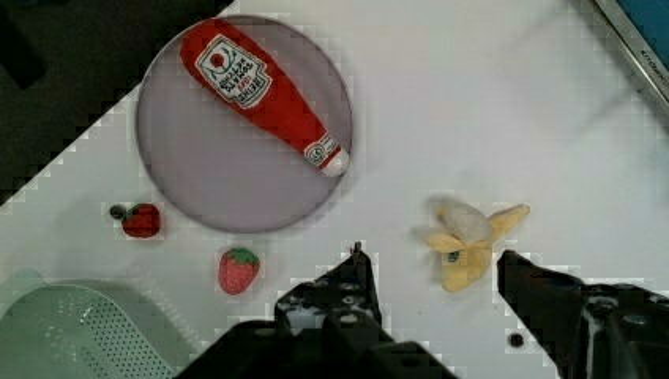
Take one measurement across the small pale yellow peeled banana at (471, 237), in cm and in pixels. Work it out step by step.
Actual span ≈ 7.7 cm
Opposite edges: (438, 213), (491, 251)
Span in the image = √((491 − 438)² + (251 − 213)²) = 65 px
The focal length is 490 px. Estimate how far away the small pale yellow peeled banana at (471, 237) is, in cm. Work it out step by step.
Depth = focal length × actual span / span in the image = 490 × 7.7 / 65 = 58.0 cm
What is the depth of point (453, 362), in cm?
59.0
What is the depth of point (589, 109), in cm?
59.8
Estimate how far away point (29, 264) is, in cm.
57.8
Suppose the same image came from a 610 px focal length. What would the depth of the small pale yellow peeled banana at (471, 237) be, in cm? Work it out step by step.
Depth = focal length × actual span / span in the image = 610 × 7.7 / 65 = 72.3 cm
